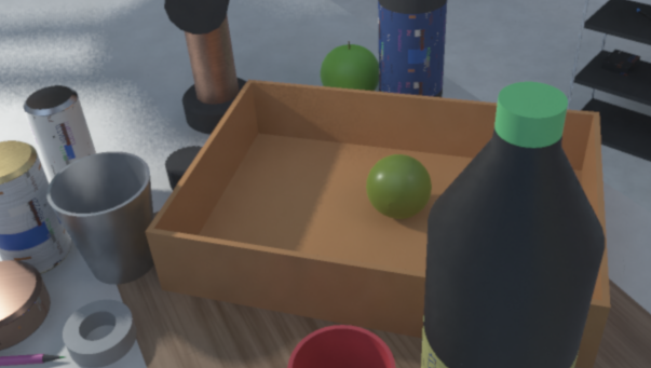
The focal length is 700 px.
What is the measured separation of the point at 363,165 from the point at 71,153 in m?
0.309

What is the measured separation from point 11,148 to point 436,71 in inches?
17.96

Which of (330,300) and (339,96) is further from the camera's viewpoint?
(339,96)

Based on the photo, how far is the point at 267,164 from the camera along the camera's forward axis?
2.597 ft

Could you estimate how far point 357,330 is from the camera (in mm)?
485

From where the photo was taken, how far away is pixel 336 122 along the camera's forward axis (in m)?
0.799

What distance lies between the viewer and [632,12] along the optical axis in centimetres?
196.9

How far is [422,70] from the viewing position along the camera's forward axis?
2.572 feet

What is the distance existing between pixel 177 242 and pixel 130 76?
0.445 m

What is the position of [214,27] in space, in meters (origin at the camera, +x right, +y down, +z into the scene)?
(-0.123, -0.173, 0.762)

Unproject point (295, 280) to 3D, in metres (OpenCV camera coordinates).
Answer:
(-0.026, 0.081, 0.595)

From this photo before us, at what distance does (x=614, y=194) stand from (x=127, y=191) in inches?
19.42

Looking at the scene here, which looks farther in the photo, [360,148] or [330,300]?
[360,148]

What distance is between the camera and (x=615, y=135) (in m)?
2.116

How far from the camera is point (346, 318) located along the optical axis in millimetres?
609

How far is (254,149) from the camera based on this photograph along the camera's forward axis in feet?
2.675
